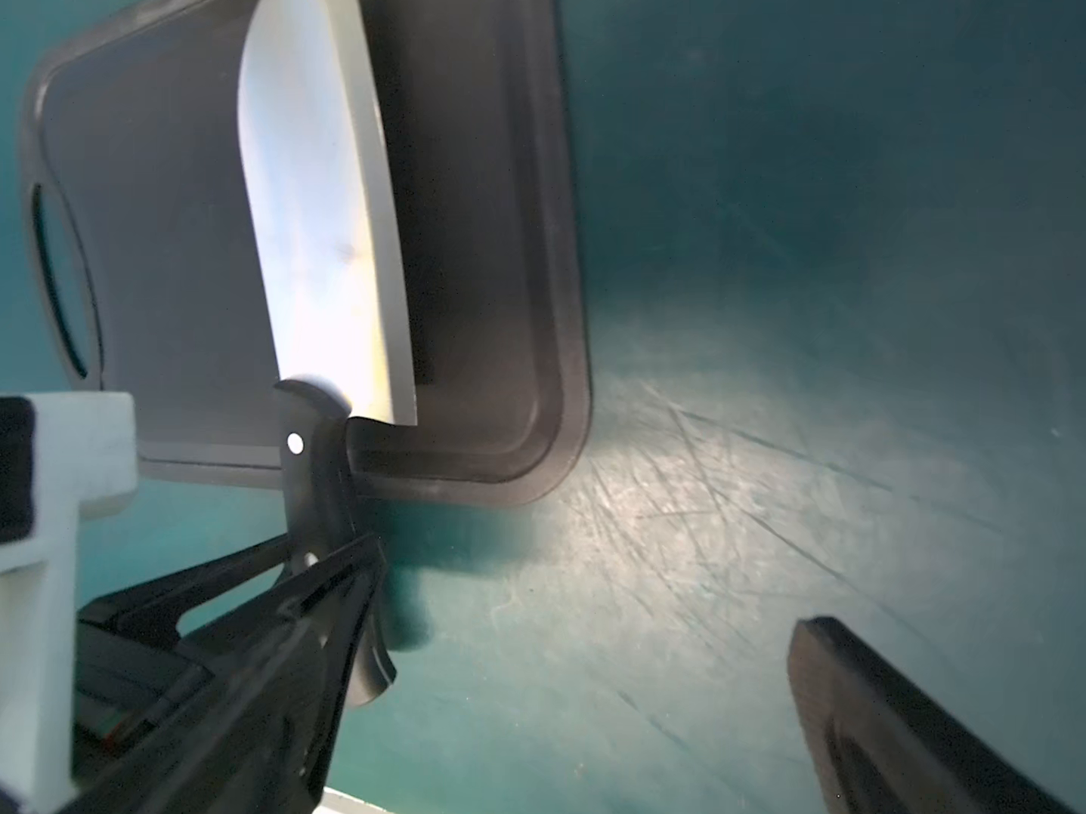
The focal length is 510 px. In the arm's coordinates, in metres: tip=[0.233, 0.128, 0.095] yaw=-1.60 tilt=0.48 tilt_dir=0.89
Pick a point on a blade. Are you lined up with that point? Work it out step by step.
Blade: at (310, 128)
Spot straight below the gripper: (643, 496)
Error right in the picture ≈ -0.115 m
Error up in the picture ≈ 0.117 m
Picture right, in the arm's axes = (cos(yaw), sin(yaw)) = (cos(-1.60), sin(-1.60)) = (-0.029, -1.000)
Picture up, in the arm's axes = (-sin(yaw), cos(yaw)) = (1.000, -0.029)
Move = error right · picture right + error up · picture up = -0.115 · (-0.029, -1.000) + 0.117 · (1.000, -0.029) = (0.120, 0.112) m
New position = tip + move = (0.233, 0.128) + (0.120, 0.112) = (0.353, 0.240) m
Distance to move = √(0.120² + 0.112²) = 0.164 m
Lined up (within 0.02 m)? 0.164 ≥ 0.02, so no
